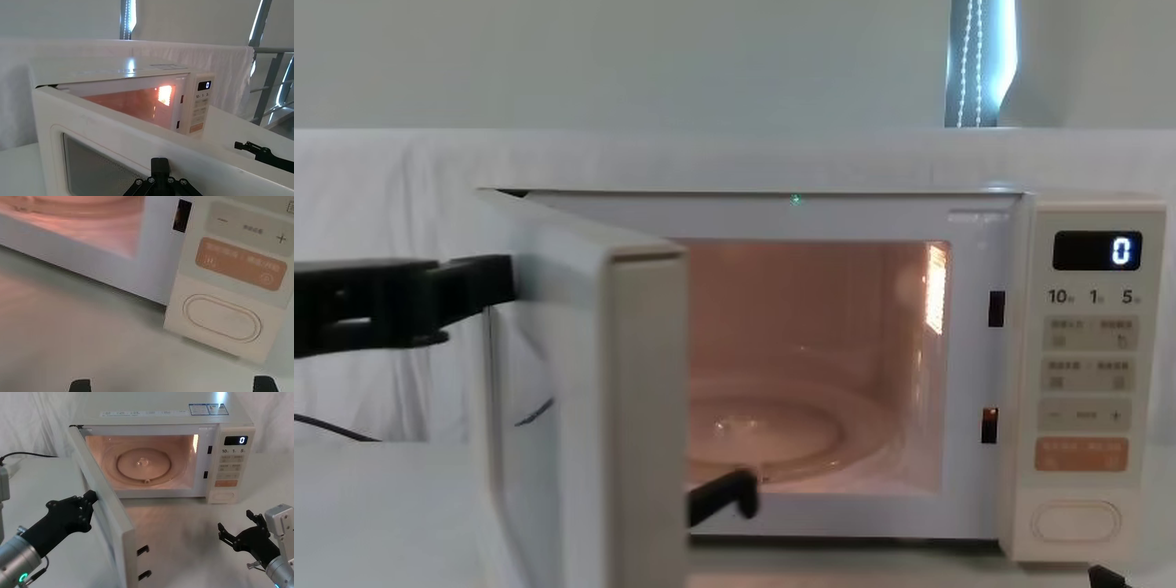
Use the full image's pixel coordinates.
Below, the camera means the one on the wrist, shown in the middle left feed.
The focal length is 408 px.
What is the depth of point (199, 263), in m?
0.284
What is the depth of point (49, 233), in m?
0.349
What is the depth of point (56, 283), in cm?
36.6
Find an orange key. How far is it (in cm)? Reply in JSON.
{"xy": [241, 266], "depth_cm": 27.4}
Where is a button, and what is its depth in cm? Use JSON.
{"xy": [221, 318], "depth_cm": 29.6}
